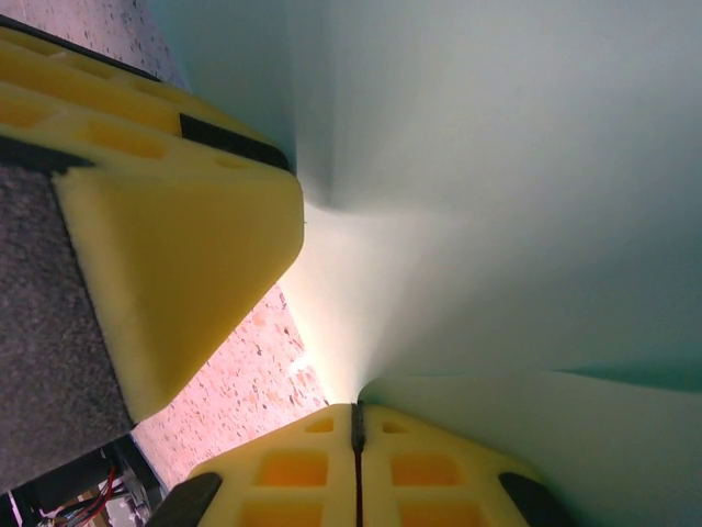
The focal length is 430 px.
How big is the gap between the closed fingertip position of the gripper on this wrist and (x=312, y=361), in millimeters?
21

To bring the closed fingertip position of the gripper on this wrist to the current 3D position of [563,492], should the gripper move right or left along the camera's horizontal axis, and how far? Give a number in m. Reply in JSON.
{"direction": "right", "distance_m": 0.031}

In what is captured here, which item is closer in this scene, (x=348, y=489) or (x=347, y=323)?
(x=348, y=489)

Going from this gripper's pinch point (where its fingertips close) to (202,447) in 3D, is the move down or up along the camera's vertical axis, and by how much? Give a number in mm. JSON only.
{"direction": "down", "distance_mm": 50}

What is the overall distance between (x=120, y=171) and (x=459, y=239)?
0.149ft

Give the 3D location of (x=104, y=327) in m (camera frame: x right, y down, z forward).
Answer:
(-0.029, 0.007, 0.049)

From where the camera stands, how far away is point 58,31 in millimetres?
170

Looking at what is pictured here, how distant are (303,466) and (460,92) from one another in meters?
0.062

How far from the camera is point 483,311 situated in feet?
0.215

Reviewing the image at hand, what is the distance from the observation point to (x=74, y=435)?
5.4cm

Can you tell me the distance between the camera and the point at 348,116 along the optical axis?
0.240ft

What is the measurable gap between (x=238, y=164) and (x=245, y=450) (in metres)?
0.046

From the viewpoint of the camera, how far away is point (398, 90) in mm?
64

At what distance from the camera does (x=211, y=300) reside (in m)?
0.060

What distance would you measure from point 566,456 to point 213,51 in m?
0.105

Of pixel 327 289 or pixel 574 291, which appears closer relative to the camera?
pixel 574 291

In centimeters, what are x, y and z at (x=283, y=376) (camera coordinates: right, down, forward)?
(-1.9, 3.0, 11.9)

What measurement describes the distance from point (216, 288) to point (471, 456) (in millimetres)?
47

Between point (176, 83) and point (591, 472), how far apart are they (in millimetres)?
124

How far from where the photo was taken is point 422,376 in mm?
79

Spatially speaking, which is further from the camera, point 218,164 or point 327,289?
point 327,289

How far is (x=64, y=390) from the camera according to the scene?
0.167 feet

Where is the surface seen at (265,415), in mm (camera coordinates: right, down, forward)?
(-28, 47, 137)

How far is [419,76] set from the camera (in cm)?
6.1

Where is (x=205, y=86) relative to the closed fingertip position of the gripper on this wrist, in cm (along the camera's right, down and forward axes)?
(-3.7, -7.8, 1.0)
